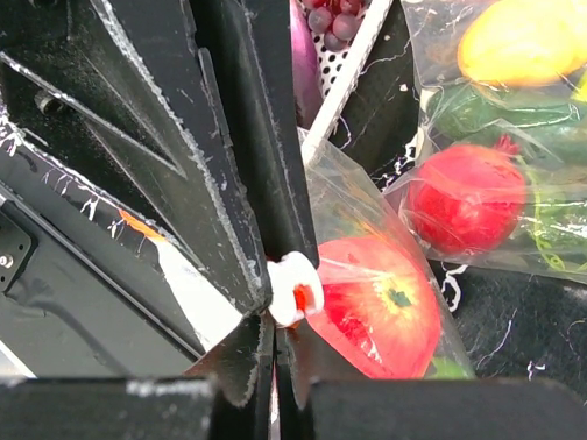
Where along the depth axis is the red fruit seen at x=381, y=304, counting from the camera? 187 mm.
Where along the depth axis is the slider seen at x=292, y=288, counting from the camera? 105 mm.
Where along the depth axis is the spot at pixel x=318, y=297, counting from the camera? 107 mm.
Where along the depth axis is the spot at pixel x=124, y=331, counting from the camera? 428 mm.
Where along the depth axis is the spot at pixel x=365, y=125, counting from the camera? 396 mm.
